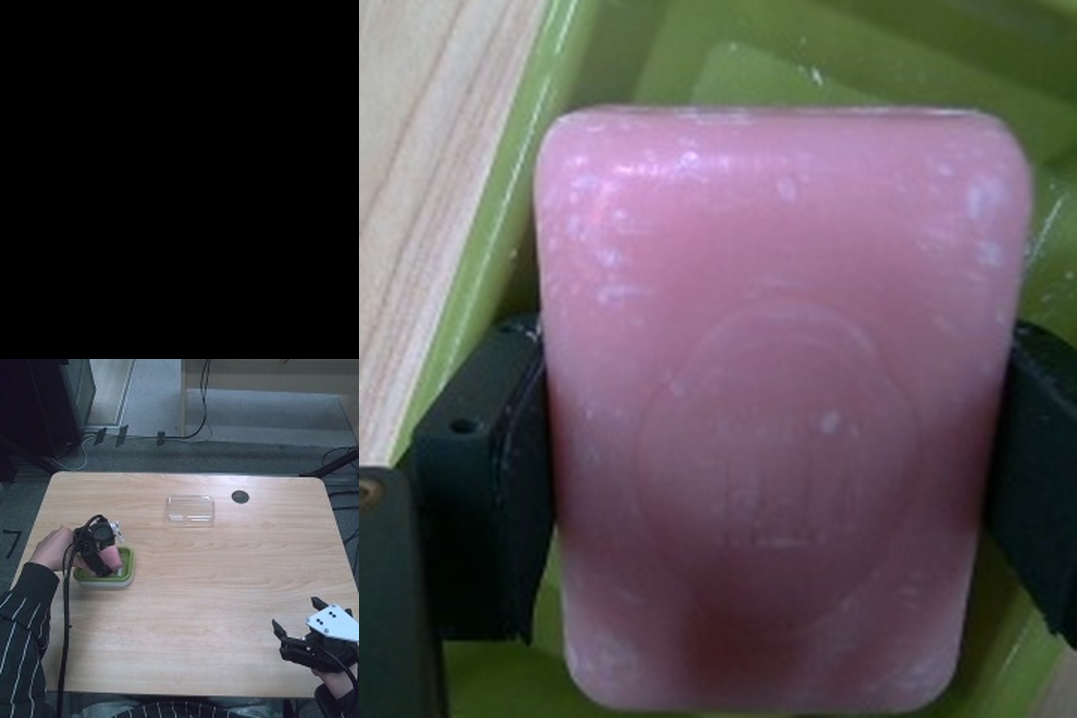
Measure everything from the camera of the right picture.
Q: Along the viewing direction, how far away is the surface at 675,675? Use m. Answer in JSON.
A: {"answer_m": 0.085}
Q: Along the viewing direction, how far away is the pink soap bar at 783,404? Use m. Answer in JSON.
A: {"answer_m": 0.074}
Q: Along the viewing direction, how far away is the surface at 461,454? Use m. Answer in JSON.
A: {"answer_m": 0.067}
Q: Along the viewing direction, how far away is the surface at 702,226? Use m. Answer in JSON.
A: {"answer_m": 0.069}
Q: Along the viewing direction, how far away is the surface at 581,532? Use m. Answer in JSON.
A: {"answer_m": 0.081}
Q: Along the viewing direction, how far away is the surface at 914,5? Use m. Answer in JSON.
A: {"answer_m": 0.093}
